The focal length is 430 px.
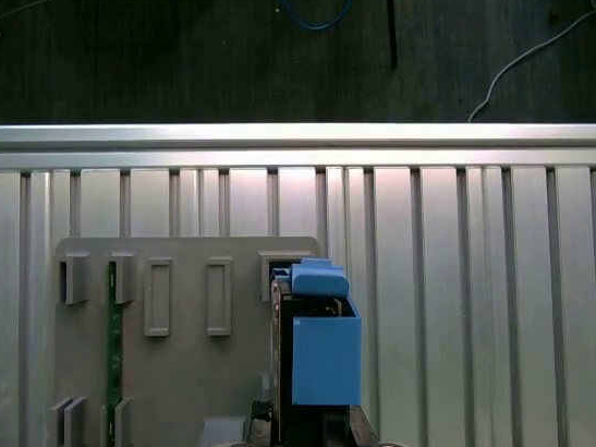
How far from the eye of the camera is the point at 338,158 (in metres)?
0.360

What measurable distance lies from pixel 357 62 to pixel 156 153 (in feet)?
3.376

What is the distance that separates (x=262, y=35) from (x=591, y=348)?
112.9 centimetres

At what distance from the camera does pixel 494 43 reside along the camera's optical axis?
4.249 ft

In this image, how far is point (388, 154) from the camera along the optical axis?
1.193 feet

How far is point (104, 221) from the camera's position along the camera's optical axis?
0.337 m

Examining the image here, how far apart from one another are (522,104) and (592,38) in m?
0.306

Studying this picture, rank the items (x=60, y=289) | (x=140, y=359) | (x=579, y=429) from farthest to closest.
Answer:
(x=579, y=429) → (x=140, y=359) → (x=60, y=289)

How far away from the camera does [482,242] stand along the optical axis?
36.6 centimetres

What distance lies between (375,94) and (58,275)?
3.602 ft

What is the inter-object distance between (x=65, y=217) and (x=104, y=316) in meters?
0.085

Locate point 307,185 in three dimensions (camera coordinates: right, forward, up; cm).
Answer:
(0.8, 35.6, 3.1)

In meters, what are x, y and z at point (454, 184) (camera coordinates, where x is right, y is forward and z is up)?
(0.132, 0.367, 0.032)

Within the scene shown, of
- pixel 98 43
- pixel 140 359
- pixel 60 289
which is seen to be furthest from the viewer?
pixel 98 43

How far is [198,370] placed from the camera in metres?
0.328

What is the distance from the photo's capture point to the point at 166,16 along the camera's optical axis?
1.211 metres

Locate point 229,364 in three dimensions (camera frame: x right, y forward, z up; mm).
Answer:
(-54, 330, -110)

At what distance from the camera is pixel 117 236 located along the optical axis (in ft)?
1.102

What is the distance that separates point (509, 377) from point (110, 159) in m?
0.373

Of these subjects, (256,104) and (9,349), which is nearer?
(9,349)

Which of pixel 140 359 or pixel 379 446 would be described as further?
pixel 140 359

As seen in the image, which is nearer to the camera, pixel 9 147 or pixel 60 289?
pixel 60 289

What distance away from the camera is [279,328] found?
0.422ft
